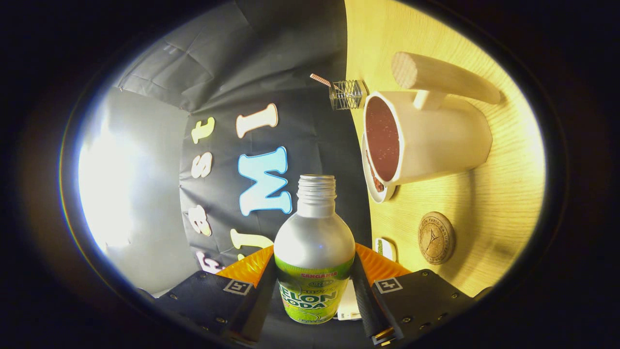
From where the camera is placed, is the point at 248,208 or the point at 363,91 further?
the point at 248,208

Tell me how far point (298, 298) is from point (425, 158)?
151 millimetres

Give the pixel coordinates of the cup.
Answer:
(426, 140)

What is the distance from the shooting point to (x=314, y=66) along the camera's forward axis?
64.2 cm

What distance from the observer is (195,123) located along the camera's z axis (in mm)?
987

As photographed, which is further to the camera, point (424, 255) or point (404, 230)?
point (404, 230)

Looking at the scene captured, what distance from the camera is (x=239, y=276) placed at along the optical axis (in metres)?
0.08

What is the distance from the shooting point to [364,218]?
610 mm

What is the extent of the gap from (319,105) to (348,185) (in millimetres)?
476

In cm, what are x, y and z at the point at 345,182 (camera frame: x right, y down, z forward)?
(13.0, 0.7, 64.5)

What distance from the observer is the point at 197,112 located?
947 millimetres

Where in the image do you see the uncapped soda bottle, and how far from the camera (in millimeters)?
(315, 252), 92 millimeters

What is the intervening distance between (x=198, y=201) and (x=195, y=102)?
2.928 feet

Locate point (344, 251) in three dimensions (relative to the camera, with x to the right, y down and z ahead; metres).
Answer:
(0.021, 0.056, 0.098)

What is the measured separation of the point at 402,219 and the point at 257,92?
3.434 feet

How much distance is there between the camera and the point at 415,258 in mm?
202

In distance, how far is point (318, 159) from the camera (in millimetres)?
685

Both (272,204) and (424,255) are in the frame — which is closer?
(424,255)

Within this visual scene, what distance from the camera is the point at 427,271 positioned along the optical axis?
0.06 m
